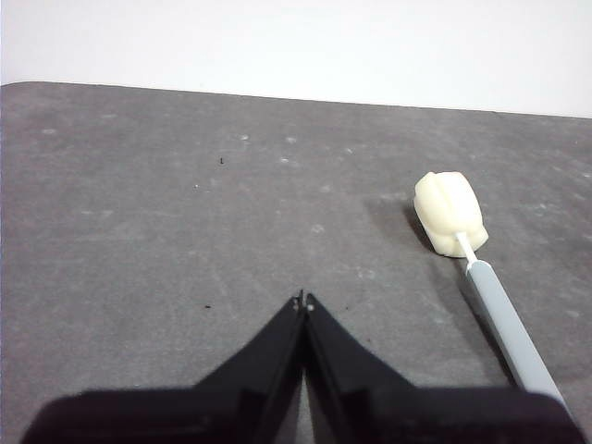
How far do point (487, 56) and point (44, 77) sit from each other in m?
0.722

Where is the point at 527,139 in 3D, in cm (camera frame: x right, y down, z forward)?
(37.0, -13.8, 69.7)

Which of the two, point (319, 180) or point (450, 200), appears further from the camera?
point (319, 180)

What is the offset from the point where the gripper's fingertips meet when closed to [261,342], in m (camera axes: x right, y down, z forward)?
(-0.010, 0.001, -0.035)

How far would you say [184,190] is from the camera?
425 millimetres

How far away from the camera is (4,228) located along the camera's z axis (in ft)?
1.114

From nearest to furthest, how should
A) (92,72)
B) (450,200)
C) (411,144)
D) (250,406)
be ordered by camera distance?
(250,406) < (450,200) < (411,144) < (92,72)

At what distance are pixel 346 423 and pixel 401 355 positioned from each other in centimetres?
21.0

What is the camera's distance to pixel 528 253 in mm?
400

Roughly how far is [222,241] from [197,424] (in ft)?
1.020

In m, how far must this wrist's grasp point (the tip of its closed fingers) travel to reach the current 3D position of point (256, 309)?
0.168

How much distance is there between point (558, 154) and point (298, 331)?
2.225 feet

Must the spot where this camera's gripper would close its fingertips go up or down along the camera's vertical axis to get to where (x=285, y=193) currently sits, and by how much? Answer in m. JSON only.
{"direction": "up", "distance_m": 0.057}

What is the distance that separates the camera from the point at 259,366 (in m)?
0.087

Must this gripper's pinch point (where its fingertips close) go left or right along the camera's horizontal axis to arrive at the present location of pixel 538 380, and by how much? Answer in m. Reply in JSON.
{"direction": "right", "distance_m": 0.139}

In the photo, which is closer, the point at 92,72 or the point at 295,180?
the point at 295,180

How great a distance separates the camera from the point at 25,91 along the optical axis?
61.3cm

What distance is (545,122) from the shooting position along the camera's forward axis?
0.789 metres

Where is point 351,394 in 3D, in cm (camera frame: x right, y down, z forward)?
(0.8, 2.8, 6.8)

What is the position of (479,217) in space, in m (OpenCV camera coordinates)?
(0.156, -0.004, 0.372)

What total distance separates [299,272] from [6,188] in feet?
0.937

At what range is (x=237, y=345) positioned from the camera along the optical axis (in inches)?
10.43

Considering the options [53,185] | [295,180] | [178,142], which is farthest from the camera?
[178,142]

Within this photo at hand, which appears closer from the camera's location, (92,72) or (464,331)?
(464,331)

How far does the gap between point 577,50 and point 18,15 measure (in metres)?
0.906

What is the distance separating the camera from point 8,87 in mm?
620

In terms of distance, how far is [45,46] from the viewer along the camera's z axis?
627 millimetres
